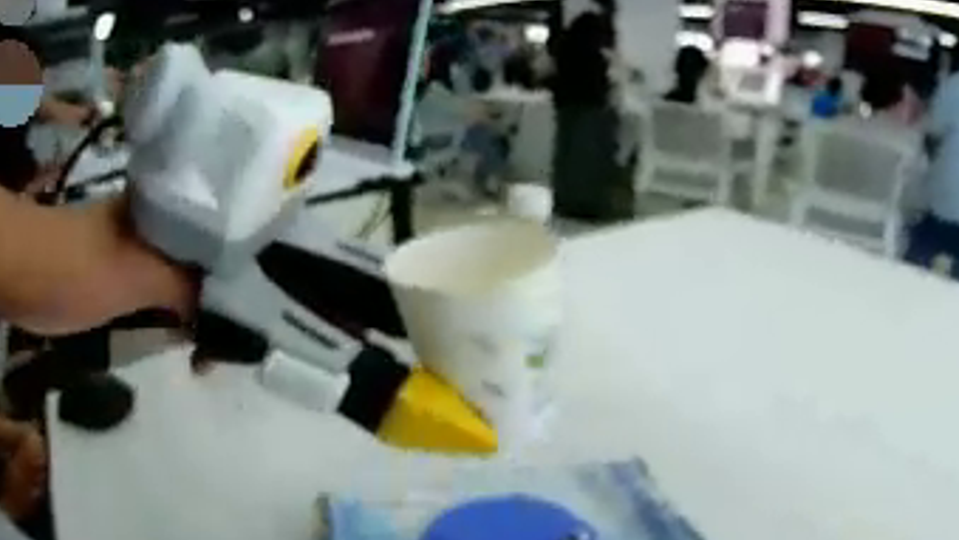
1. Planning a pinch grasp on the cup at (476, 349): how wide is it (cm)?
5.8 centimetres
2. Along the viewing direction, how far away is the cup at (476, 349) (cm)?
22.0 centimetres
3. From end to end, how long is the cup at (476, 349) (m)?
0.095 metres
